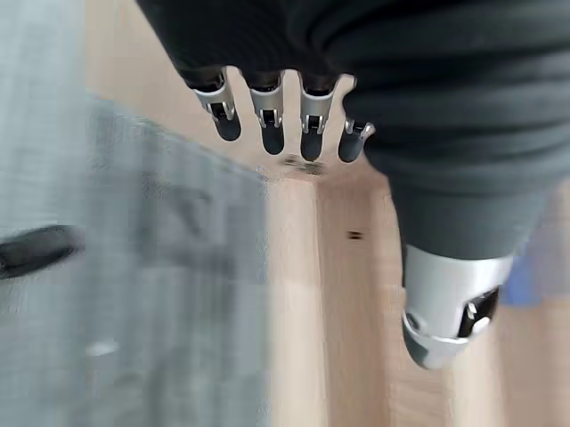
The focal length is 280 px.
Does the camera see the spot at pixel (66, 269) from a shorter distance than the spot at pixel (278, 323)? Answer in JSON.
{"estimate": true}

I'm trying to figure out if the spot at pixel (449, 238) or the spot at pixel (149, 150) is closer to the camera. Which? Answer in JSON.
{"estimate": "spot at pixel (449, 238)"}

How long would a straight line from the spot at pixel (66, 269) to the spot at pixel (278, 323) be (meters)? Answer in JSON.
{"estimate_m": 0.426}

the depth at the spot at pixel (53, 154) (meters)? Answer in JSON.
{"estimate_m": 0.494}

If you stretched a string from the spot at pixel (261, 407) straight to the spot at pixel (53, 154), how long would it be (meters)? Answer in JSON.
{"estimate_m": 0.672}

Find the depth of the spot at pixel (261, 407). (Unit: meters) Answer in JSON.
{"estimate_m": 0.651}

